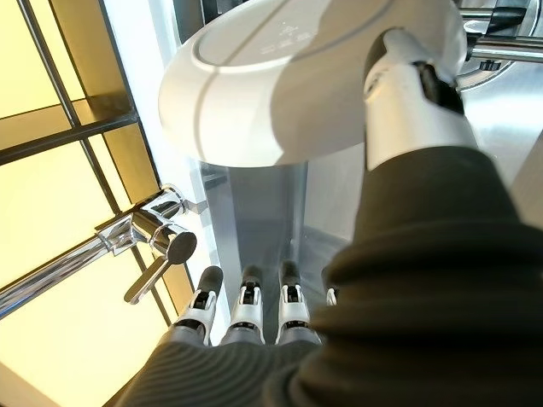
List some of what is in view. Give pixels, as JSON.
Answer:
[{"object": "white plate", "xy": [281, 93]}]

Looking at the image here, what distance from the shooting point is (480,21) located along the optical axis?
17.9 cm

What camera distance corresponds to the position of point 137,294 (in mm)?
241

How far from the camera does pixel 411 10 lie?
11.2 centimetres

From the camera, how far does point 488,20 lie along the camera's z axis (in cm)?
17.7

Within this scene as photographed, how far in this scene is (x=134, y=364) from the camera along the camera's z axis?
0.559 metres

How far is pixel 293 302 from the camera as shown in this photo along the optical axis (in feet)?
0.348

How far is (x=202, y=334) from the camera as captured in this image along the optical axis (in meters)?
0.090
